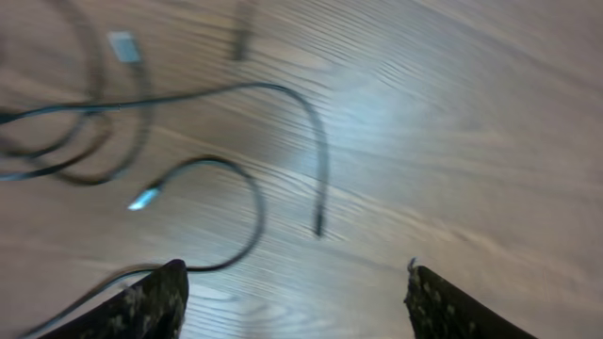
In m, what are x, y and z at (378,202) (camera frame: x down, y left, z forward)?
(0.038, -0.088, 0.356)

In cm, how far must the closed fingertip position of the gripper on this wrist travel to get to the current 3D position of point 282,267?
27.8

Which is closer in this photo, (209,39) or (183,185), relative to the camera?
(209,39)

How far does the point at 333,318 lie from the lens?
380 mm

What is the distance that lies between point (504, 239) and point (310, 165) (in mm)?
268

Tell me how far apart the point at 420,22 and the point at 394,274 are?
0.29m

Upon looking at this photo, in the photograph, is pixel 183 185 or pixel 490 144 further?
pixel 490 144

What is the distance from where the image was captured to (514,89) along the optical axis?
0.35m

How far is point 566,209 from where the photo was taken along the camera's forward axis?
38.5 centimetres

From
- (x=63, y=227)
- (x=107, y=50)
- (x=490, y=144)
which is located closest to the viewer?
(x=107, y=50)

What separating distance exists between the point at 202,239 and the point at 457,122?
0.32m

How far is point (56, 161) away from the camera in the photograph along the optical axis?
0.31 meters

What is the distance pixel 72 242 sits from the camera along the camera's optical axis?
0.33m

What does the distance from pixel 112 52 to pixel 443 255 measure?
43.2 cm

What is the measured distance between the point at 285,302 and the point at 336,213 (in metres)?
0.13

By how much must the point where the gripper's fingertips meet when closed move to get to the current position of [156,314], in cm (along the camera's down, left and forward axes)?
(0.4, 3.7, -1.6)

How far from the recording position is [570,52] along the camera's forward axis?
1.134 feet

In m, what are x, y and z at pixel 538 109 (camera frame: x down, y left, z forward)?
(-0.071, -0.276, 0.355)

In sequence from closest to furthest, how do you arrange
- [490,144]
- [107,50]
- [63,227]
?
1. [107,50]
2. [63,227]
3. [490,144]

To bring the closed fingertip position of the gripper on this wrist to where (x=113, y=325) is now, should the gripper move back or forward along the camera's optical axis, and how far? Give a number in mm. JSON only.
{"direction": "back", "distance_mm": 34}

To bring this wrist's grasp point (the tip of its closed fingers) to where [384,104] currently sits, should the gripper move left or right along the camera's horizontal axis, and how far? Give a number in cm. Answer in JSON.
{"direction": "right", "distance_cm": 9.1}

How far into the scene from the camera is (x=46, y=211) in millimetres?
320

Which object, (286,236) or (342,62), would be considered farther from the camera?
(286,236)

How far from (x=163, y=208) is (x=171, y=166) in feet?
0.16

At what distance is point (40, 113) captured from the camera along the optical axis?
30.1cm

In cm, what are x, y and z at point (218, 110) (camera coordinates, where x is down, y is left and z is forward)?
(-6.2, 8.8, 31.8)

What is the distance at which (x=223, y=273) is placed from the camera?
0.35 meters
